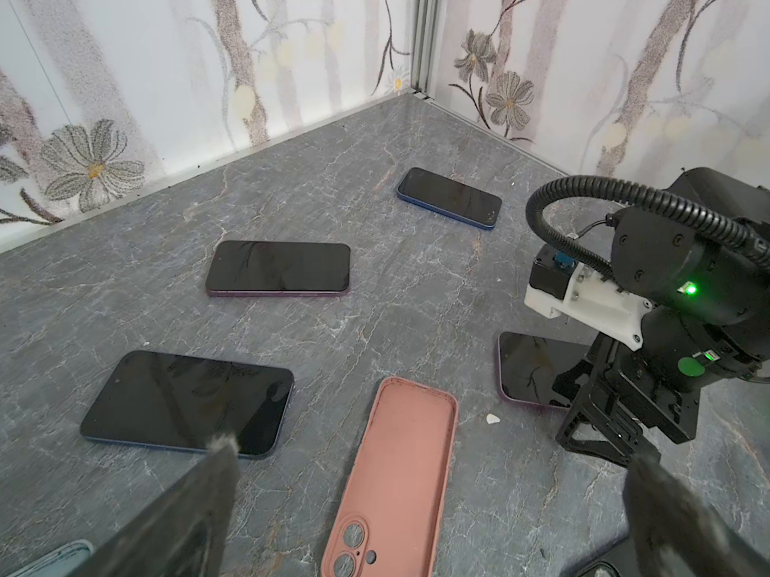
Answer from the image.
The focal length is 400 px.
When laying out callouts, which side of the purple phone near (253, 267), right or left, is farther from the gripper? -> Left
To set a cup down right next to the purple phone, which side of the image should it go on, left or right? -> Left
